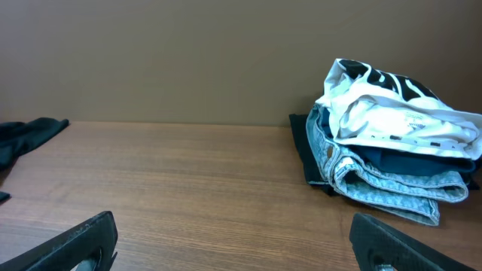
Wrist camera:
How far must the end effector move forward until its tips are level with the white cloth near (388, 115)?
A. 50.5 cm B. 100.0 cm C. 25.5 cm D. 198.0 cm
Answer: C. 25.5 cm
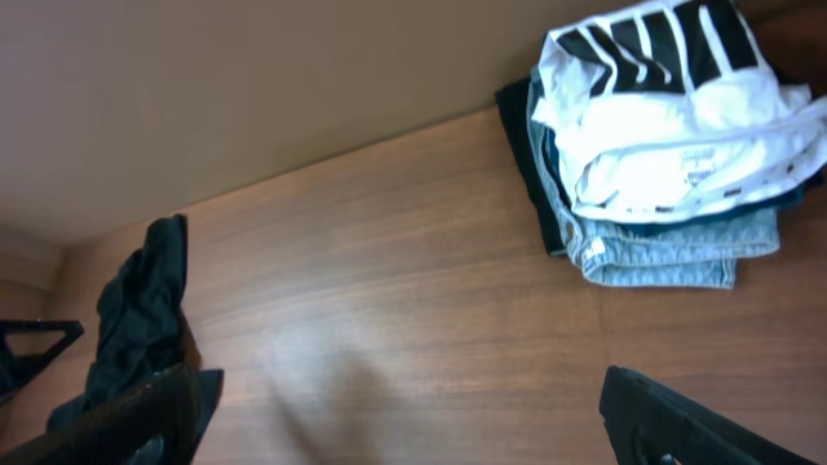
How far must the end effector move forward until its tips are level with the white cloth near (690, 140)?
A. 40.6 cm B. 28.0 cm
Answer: B. 28.0 cm
